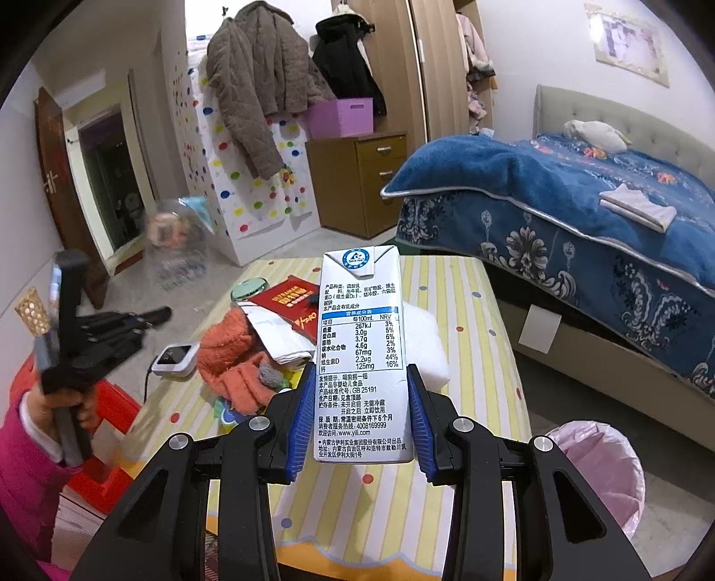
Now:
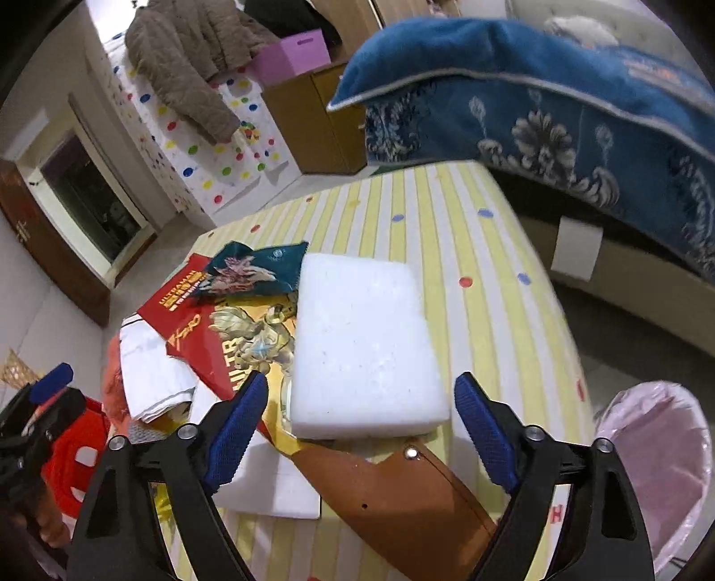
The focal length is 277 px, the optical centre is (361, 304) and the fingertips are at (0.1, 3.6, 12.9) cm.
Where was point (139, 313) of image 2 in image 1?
[251, 301]
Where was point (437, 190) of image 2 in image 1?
[449, 275]
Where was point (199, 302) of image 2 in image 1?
[313, 306]
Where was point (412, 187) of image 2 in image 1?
[433, 269]
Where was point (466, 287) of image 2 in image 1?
[459, 331]
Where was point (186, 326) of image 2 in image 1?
[306, 317]
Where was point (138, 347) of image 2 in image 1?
[266, 321]
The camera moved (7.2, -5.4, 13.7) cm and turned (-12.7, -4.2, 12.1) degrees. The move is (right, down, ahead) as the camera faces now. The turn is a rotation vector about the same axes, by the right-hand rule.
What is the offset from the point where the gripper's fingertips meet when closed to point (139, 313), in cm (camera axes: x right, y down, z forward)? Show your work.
Match in image 1: (251, 301)
Lens distortion: too large to triangulate
Depth by eye ≈ 17.3 cm
Right of the camera ≈ -18.3 cm
Down from the camera ≈ 0.7 cm
Offset = (right, down, depth) − fingertips = (-18.3, 0.7, 17.3) − (0.1, 3.6, 12.9) = (-18.4, -2.9, 4.4) cm
Is that point where the fingertips would close? no
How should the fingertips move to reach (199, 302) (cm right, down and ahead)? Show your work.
Match in image 1: (313, 306)
Lens distortion: too large to triangulate
Depth by eye ≈ 16.3 cm
Right of the camera ≈ -10.8 cm
Down from the camera ≈ -0.1 cm
Offset = (right, down, depth) − fingertips = (-10.8, -0.1, 16.3) − (0.1, 3.6, 12.9) = (-10.9, -3.7, 3.4) cm
Is that point where the fingertips would close? no
